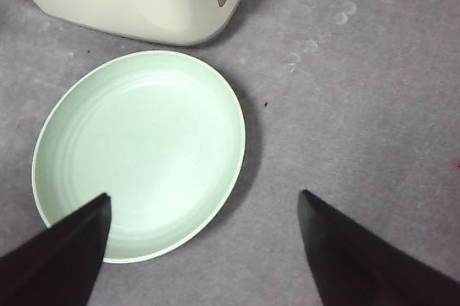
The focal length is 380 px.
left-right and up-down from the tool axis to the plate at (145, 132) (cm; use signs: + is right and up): (-6, -8)
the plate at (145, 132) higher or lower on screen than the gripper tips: higher
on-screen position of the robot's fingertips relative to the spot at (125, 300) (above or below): above
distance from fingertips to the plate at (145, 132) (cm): 25
